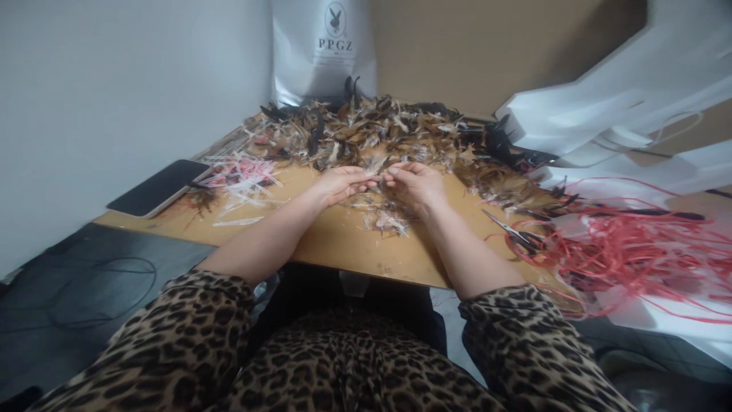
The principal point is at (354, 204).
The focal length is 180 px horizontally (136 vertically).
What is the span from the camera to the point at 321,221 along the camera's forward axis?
336 millimetres

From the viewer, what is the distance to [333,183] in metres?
0.288

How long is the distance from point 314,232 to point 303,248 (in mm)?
41

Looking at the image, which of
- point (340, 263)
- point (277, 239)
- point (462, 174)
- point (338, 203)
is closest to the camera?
point (277, 239)

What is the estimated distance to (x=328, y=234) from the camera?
31.9 cm

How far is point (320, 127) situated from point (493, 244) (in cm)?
46.6

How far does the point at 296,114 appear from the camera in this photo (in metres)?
0.432

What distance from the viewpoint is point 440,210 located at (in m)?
0.265

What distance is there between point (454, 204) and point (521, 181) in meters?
0.141

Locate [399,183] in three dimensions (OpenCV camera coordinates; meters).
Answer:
(0.079, -0.048, 0.318)

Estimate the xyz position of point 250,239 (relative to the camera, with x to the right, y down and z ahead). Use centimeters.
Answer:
(-14.4, 6.5, 25.0)

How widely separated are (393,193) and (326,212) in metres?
0.155

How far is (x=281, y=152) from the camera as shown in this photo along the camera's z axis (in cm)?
42.3

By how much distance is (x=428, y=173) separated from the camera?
0.288 meters

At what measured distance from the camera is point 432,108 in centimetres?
59.8

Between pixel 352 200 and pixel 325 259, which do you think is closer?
pixel 325 259

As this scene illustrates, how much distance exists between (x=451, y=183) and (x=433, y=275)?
0.934 feet

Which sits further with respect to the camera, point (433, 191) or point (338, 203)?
point (338, 203)

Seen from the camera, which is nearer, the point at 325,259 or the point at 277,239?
the point at 277,239

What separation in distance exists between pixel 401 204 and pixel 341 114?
0.314 metres

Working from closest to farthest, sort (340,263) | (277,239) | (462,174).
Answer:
(277,239) < (340,263) < (462,174)

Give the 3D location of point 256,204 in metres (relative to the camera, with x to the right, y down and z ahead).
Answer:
(-0.184, 0.002, 0.339)

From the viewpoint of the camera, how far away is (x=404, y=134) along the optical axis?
375mm
